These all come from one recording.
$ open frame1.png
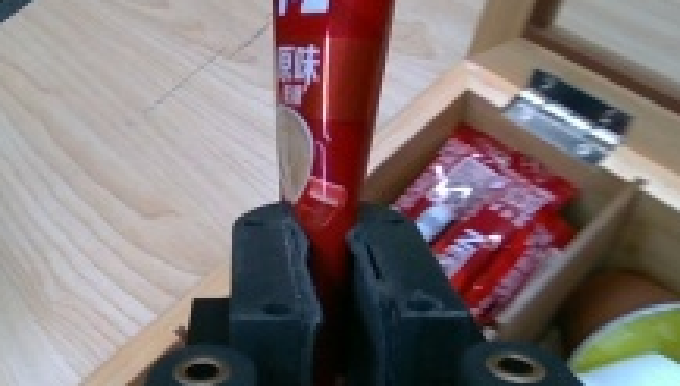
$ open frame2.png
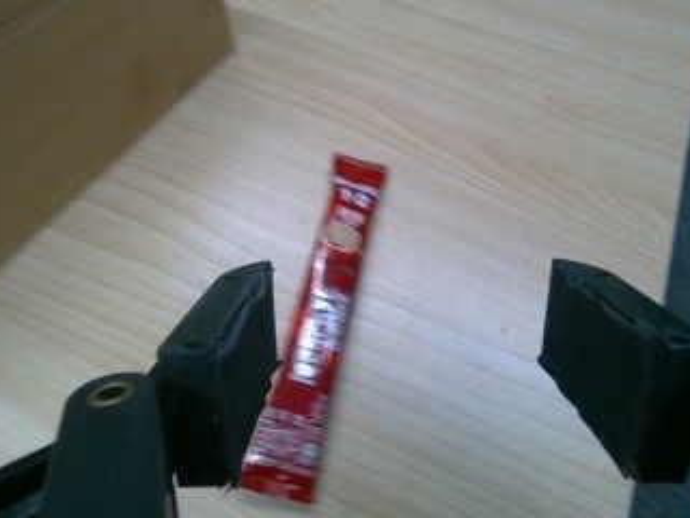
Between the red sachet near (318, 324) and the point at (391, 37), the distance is 20 cm.
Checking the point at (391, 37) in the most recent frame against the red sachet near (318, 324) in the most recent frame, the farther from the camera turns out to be the point at (391, 37) in the most recent frame.
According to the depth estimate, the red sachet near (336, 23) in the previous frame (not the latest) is 9 cm from the camera.
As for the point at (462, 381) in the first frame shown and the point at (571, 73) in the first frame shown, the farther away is the point at (571, 73) in the first frame shown.
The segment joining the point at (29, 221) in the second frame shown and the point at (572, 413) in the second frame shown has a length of 24 cm.
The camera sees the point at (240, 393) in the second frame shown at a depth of 8 cm.
